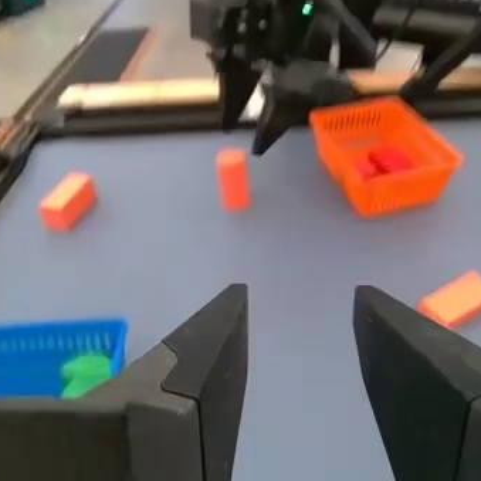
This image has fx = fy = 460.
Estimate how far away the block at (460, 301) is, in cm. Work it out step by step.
Actual size ~ 3.2 cm
Edge pixels: (450, 284), (470, 318)
Size in the image = sqrt((470 - 450)**2 + (318 - 284)**2) = 39 px
Depth = focal length * actual size / size in the image = 460 * 3.2 / 39 = 37.7 cm
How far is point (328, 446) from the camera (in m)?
0.311
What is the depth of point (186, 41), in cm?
347.3
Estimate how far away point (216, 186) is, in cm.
54.6
